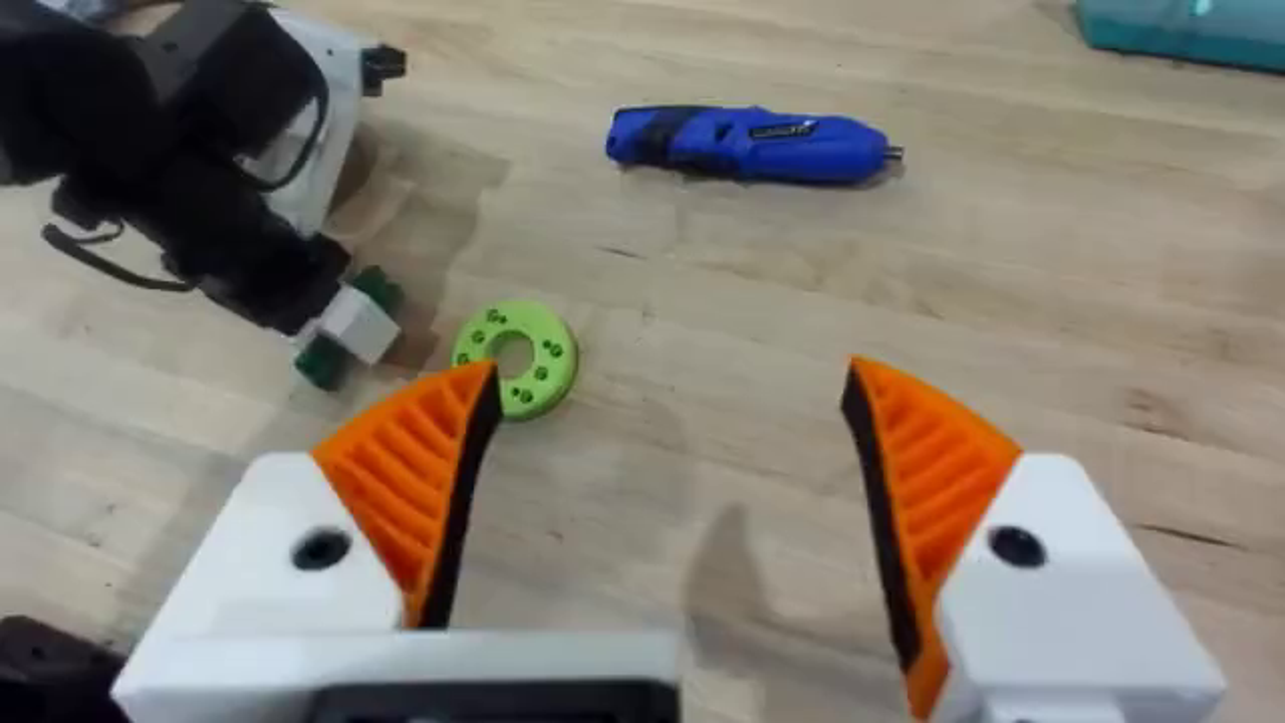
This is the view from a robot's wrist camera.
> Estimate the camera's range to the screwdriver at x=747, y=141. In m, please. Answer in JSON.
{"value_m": 0.529}
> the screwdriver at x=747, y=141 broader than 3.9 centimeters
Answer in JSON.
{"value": true}
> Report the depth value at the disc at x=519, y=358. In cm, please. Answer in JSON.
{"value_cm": 54.7}
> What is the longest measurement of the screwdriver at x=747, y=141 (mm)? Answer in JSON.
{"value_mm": 215}
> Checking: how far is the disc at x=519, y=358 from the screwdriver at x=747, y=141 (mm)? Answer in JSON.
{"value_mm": 230}
